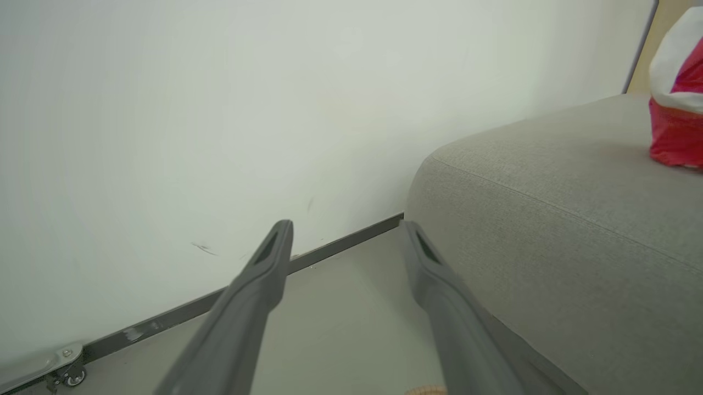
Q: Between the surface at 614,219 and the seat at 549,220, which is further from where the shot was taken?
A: seat at 549,220
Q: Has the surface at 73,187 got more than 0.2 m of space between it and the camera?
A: Yes
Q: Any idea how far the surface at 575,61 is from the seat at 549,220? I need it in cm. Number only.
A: 112.3
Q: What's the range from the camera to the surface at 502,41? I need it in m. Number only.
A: 0.803
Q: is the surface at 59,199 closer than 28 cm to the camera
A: No
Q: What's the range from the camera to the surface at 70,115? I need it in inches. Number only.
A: 16.0
